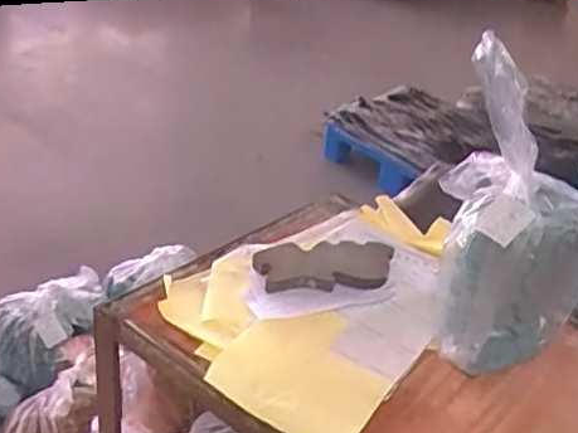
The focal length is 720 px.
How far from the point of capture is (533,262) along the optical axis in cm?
87.8

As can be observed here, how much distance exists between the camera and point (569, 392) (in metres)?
0.92

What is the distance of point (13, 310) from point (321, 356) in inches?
43.03

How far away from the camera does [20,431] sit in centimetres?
155.4

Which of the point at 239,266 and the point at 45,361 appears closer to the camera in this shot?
the point at 239,266

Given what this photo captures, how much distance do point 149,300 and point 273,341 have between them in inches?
7.56

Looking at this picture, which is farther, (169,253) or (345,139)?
(345,139)

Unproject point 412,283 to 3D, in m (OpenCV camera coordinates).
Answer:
(0.180, 0.098, 1.047)

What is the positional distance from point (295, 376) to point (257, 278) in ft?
0.64

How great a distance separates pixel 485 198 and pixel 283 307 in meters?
0.31

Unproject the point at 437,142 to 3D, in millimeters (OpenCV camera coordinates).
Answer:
(559, -277, 2702)

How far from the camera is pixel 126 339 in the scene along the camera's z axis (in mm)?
961

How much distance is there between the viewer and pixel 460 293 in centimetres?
90.2

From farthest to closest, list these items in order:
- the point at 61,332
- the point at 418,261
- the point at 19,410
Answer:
the point at 61,332 → the point at 19,410 → the point at 418,261

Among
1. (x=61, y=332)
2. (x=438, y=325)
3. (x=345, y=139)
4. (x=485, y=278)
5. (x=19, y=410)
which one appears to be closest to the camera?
(x=485, y=278)

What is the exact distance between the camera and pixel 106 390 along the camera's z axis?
1096 mm

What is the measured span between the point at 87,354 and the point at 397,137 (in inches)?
63.06

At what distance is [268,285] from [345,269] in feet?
0.39

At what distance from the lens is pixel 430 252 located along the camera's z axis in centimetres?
113.1

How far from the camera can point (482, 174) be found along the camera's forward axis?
0.96 meters

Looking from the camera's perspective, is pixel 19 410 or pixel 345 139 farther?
pixel 345 139

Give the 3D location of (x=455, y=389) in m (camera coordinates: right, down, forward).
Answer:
(0.208, 0.216, 0.893)

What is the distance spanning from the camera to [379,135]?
2.82 metres
